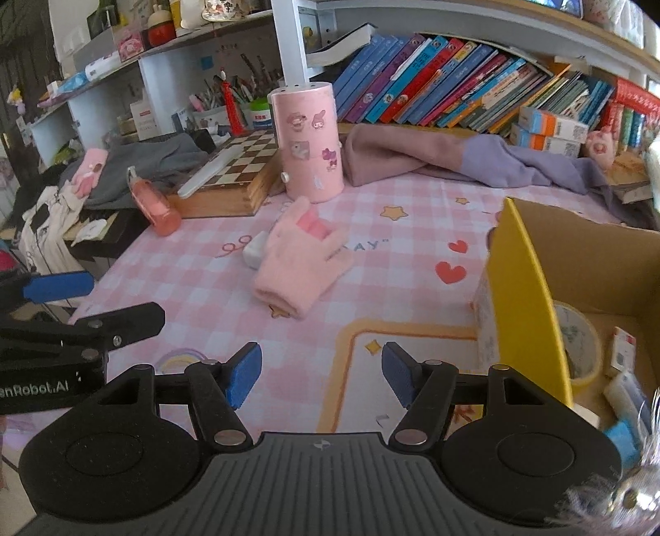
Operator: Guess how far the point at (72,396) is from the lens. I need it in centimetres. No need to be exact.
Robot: About 7 centimetres.
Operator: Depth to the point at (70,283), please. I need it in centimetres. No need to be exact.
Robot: About 16 centimetres.
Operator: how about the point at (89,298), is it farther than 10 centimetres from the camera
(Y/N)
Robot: Y.
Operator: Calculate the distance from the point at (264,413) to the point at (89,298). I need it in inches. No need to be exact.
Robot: About 12 inches.
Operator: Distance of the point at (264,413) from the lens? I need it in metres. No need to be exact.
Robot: About 0.22 metres.
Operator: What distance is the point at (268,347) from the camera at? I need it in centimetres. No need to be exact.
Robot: About 26 centimetres.
